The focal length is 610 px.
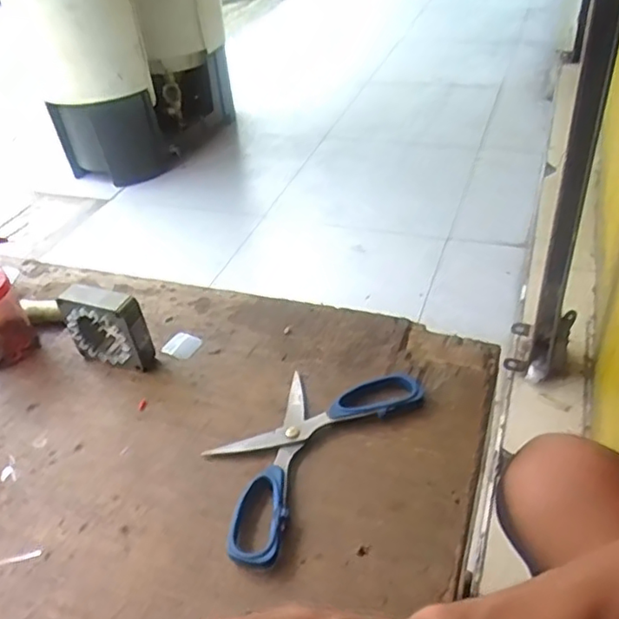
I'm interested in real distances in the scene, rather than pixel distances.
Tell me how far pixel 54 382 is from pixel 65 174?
2.154m

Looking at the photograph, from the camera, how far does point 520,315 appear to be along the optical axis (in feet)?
4.458

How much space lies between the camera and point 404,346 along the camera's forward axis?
559mm

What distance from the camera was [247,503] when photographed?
442mm

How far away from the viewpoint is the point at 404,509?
43.1cm

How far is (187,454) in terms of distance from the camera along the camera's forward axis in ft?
1.599

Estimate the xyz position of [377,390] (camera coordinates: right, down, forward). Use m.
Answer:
(0.056, 0.067, 0.509)

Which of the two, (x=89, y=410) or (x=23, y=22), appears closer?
(x=89, y=410)

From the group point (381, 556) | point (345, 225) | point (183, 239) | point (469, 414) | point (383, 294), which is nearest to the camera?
point (381, 556)

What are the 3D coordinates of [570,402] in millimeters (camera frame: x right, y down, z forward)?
(466, 166, 1095)

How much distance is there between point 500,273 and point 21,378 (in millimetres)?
1356

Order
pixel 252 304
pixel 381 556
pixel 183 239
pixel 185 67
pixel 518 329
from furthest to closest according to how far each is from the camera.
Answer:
1. pixel 185 67
2. pixel 183 239
3. pixel 518 329
4. pixel 252 304
5. pixel 381 556

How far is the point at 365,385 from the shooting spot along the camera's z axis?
511 millimetres

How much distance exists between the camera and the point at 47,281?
27.55 inches

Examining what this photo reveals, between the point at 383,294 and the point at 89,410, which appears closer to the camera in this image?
the point at 89,410

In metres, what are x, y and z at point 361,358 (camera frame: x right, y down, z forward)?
(0.047, 0.044, 0.550)

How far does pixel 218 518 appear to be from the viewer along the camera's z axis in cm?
43.5

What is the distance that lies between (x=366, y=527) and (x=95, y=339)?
307mm

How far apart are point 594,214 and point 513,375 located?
1.756 feet

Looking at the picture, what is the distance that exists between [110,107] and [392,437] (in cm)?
201.9

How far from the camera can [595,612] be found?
1.043 ft

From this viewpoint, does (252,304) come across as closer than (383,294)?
Yes

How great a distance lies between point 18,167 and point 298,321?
2.402 m
